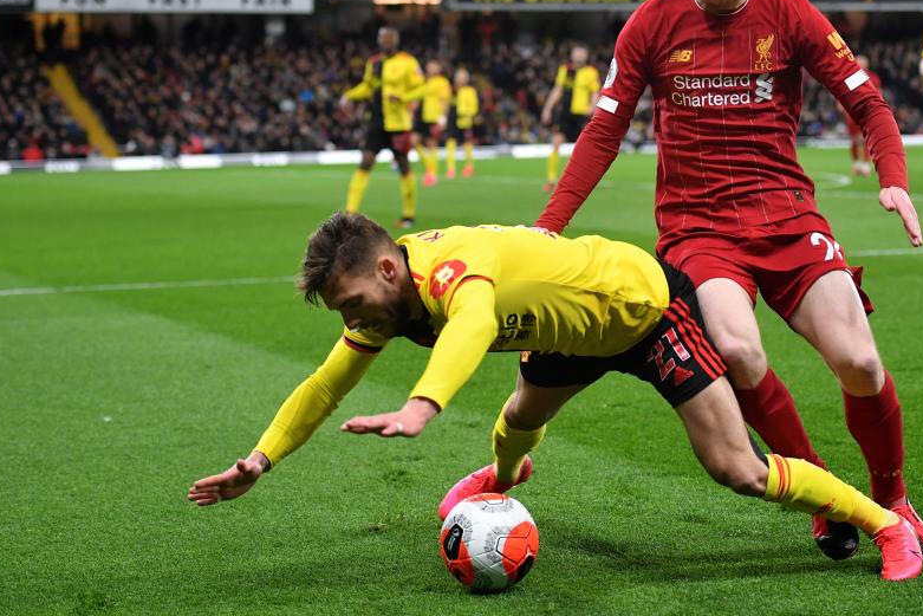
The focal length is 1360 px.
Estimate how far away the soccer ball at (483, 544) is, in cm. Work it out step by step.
Opposite edges: (438, 544), (539, 544)
Real span ≈ 30.3 cm
Apparent span = 539 − 438 = 101 px
Distance from the camera = focal length × real span / apparent span = 1360 × 30.3 / 101 = 408.0 cm
